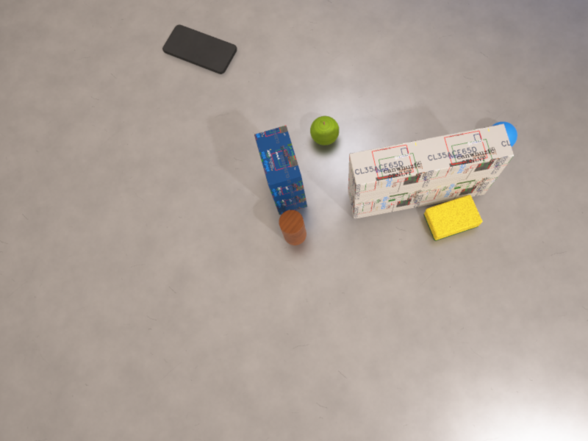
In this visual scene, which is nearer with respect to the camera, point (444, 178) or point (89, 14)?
point (444, 178)

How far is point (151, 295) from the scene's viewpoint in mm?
1052

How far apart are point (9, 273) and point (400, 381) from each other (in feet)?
2.629

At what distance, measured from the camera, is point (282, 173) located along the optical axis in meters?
0.920

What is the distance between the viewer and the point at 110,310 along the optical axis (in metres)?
1.050

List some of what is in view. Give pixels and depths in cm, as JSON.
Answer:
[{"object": "phone", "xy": [200, 49], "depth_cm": 119.7}, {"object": "sponge", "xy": [452, 217], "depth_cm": 101.1}, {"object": "box", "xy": [427, 170], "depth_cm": 87.6}]

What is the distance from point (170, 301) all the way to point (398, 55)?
2.318 feet

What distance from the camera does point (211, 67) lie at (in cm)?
118.1

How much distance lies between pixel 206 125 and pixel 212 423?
1.975 feet

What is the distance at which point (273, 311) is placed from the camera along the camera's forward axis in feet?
3.356

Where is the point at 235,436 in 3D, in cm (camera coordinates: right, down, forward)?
(-10.5, 39.0, 96.3)

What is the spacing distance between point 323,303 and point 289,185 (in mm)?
242

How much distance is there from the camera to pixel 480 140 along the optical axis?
88.3 cm

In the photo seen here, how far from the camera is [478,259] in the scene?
1018mm

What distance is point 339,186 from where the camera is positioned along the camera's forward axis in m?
1.084

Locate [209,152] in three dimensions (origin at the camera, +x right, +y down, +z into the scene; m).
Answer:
(-0.179, -0.144, 1.131)

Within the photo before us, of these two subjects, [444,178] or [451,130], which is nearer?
[444,178]

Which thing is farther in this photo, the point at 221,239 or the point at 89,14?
the point at 89,14
